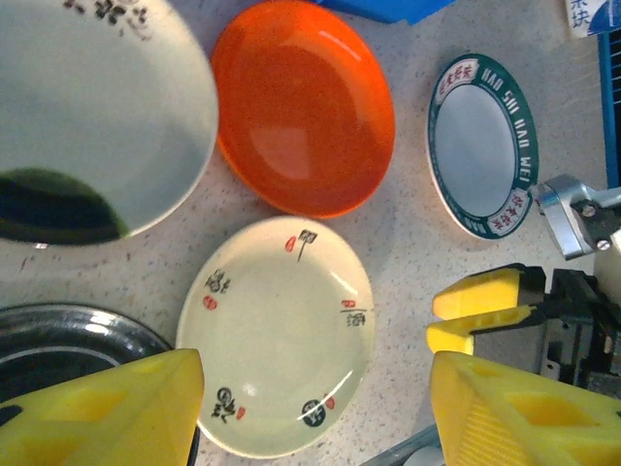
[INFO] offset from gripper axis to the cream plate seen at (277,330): left by 2.7cm / down by 10.7cm
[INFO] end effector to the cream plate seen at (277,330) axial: 13.5cm
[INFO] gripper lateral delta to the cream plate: left by 2.7cm
